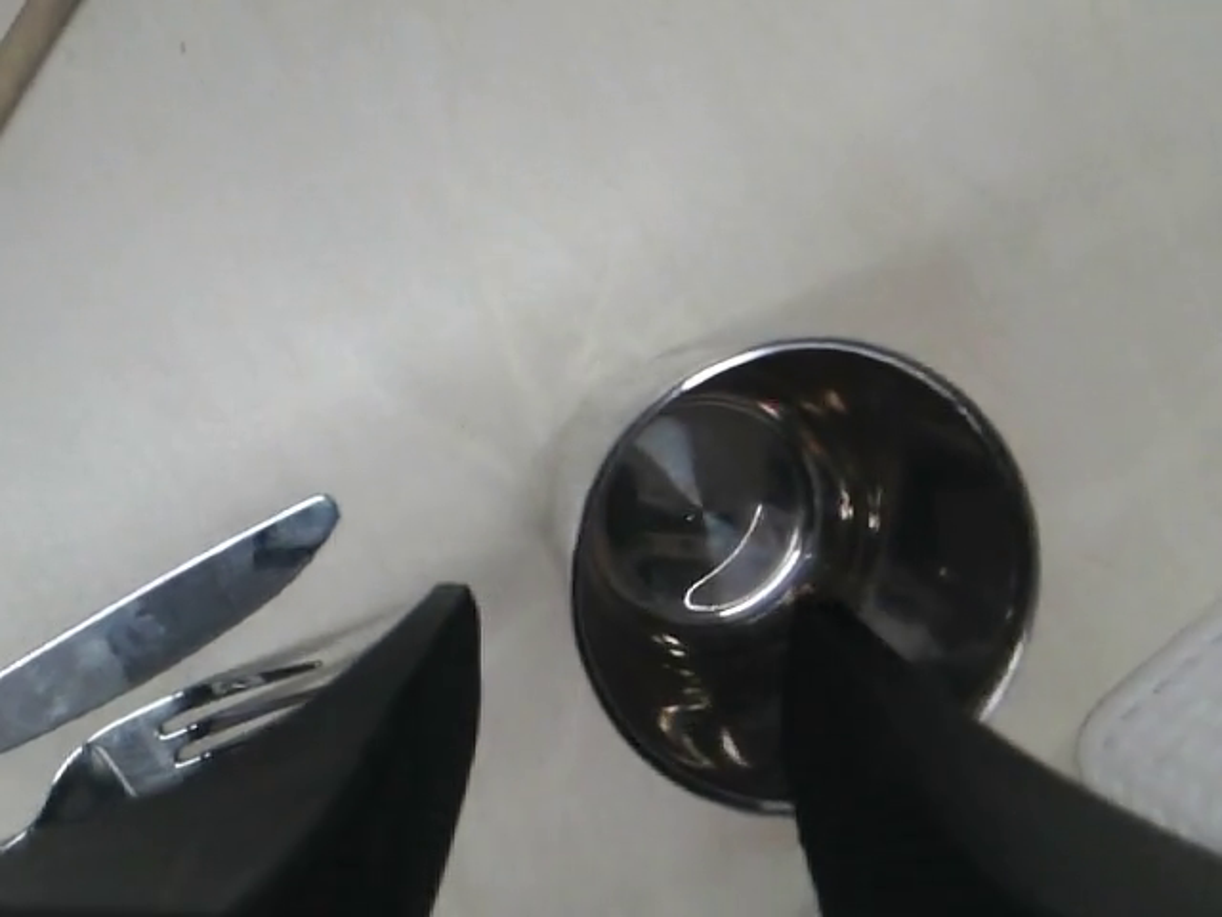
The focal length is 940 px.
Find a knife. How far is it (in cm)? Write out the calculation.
Location: (172, 612)
Edges: (145, 587), (184, 657)
Apparent size = sqrt((184 - 145)^2 + (657 - 587)^2) = 80 px
Real size ≈ 1.7 cm
Distance from the camera = focal length * real size / apparent size = 940 * 1.7 / 80 = 20.0 cm
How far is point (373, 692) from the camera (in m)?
0.088
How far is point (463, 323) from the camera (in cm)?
20.9
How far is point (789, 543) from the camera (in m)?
0.215
